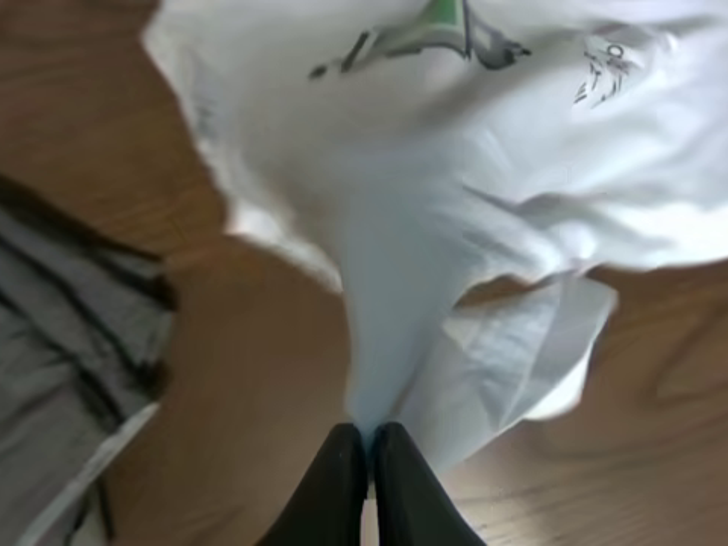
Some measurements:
**Question:** Could you tell me how far apart the point at (531,345) and the point at (722,106) really are?
**Answer:** roughly 9.1 inches

**Question:** Could you tell me how far apart the point at (322,176) and the point at (590,150) really are?
**Answer:** roughly 7.7 inches

**Question:** Length of the straight line joining the point at (716,43) and the point at (69,134)?
**Answer:** roughly 20.3 inches

**Question:** How far back from the lens is the point at (722,106)?
**Answer:** roughly 14.4 inches

**Question:** If I'm looking through this camera, how far away is the point at (322,176)?
**Answer:** roughly 14.2 inches

**Question:** 30 inches: is the point at (531,345) farther than that from the camera? Return a boolean.
**Answer:** false

**Question:** Along the viewing direction, how far away is the point at (590,150)?
**Answer:** roughly 13.9 inches

**Question:** Tell me the distance between the camera and the point at (716,43).
**Answer:** roughly 14.6 inches

